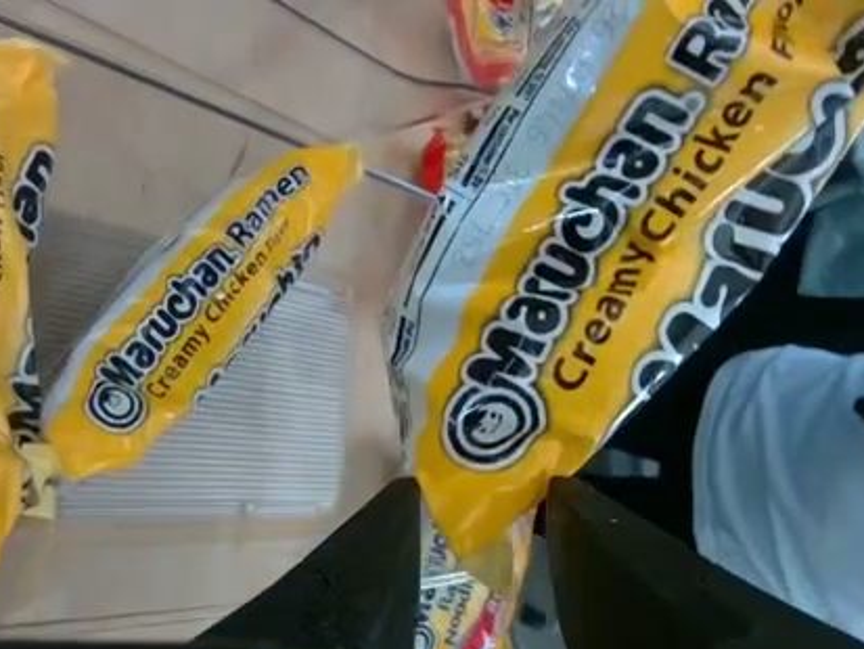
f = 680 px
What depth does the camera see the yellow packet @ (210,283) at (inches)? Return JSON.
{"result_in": 7.9}

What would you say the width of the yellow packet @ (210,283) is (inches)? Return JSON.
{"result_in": 1.4}

